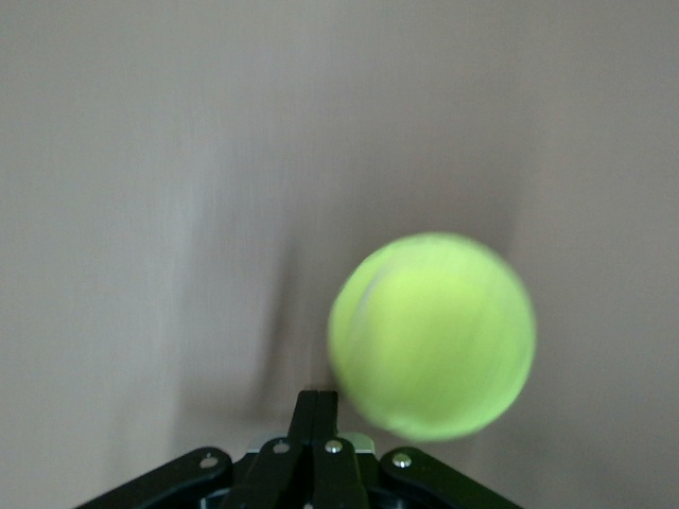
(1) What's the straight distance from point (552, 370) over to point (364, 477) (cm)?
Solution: 10.0 cm.
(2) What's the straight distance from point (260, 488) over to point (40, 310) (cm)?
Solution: 11.0 cm.
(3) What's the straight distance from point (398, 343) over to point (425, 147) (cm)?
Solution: 7.6 cm.
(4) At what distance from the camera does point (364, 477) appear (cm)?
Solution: 10.9 cm.
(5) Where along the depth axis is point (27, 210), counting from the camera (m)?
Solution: 0.145 m.
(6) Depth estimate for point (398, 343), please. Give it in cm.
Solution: 15.0 cm.
